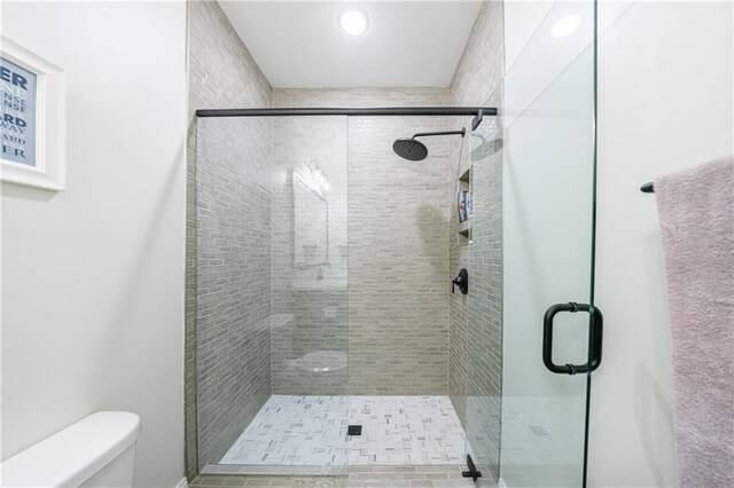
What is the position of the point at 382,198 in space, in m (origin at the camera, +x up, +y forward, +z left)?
(0.41, 2.71, -0.14)

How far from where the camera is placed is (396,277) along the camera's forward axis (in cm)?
270

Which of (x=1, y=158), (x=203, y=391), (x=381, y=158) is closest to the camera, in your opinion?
(x=1, y=158)

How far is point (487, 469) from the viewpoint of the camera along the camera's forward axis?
1.57 metres

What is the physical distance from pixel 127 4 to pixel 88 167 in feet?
2.31

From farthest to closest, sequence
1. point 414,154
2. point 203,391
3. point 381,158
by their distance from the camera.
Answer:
1. point 381,158
2. point 414,154
3. point 203,391

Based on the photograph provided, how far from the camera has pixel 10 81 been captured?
0.80 metres

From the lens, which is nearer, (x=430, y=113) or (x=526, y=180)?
(x=526, y=180)

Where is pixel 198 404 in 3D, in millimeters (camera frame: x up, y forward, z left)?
(-874, 1636, 912)

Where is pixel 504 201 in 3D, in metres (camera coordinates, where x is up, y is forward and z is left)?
(0.20, 1.43, -0.65)

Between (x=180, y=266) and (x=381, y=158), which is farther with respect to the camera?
(x=381, y=158)

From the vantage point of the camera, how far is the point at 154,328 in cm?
133

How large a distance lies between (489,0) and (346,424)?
107 inches

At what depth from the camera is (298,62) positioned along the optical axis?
8.04 ft

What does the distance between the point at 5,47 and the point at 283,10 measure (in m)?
1.56

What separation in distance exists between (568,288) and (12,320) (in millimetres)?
1523

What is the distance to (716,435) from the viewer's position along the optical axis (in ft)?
1.69

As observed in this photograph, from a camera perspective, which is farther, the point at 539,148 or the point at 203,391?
the point at 203,391

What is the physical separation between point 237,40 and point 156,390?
226 centimetres

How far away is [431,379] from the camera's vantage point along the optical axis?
8.78ft

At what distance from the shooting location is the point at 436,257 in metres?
2.70

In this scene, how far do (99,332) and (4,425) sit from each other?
1.06ft

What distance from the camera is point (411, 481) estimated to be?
1.67 m
